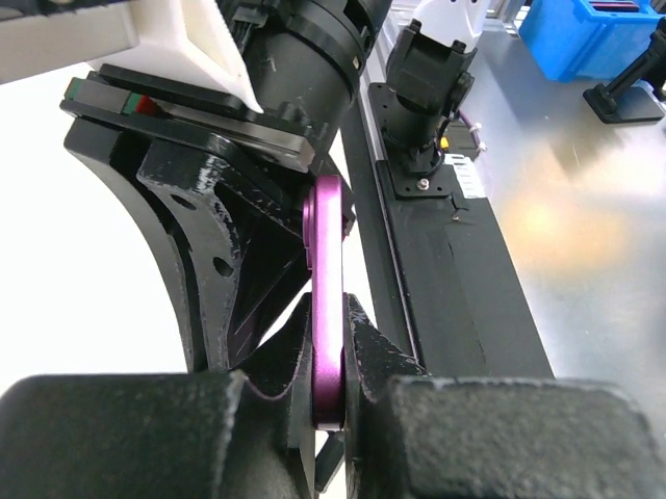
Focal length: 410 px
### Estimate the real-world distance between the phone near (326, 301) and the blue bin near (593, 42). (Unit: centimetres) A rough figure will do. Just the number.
70

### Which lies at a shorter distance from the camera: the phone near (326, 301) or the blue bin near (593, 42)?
phone

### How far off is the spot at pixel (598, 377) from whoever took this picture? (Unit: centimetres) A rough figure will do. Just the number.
41

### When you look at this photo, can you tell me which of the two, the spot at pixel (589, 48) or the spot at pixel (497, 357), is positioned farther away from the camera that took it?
spot at pixel (589, 48)

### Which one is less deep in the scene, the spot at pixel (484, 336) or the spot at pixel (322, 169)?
spot at pixel (322, 169)

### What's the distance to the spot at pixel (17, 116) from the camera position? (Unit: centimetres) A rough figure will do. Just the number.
45

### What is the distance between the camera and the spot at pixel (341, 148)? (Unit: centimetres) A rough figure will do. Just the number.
51

